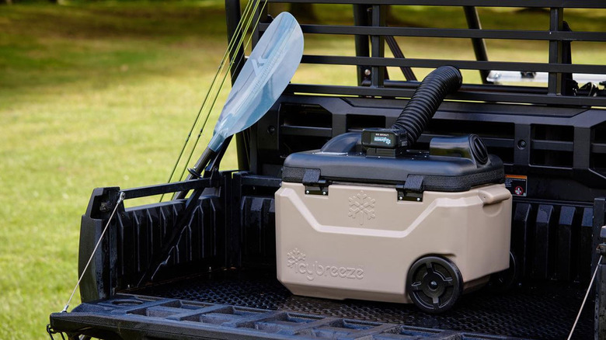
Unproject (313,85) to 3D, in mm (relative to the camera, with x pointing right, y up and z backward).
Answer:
(37, 301, -3373)

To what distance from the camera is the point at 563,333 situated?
8.63 ft

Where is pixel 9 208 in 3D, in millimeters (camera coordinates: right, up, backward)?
(-2571, -337, -8289)

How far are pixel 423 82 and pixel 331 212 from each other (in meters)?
0.54

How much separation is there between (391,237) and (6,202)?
6.49m

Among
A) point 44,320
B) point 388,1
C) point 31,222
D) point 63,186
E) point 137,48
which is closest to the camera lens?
point 388,1

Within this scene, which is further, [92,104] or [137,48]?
[137,48]

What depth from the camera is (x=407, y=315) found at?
9.22 ft

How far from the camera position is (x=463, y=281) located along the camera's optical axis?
8.96 feet

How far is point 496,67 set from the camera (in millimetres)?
3064

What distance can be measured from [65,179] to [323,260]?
725 centimetres

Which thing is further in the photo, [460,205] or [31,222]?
[31,222]

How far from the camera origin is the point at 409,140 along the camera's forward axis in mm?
2891

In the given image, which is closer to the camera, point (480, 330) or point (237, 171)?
point (480, 330)

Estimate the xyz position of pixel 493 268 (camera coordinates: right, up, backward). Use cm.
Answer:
(58, -30, -288)

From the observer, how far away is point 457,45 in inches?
806

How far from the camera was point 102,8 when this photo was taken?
2792 cm

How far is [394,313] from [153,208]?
0.90m

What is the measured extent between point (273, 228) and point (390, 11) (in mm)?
19867

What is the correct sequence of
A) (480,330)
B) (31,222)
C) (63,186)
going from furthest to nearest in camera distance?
(63,186)
(31,222)
(480,330)

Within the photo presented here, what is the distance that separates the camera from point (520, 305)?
2938 millimetres

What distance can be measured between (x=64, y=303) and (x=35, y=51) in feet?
50.0

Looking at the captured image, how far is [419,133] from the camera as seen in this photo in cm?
294
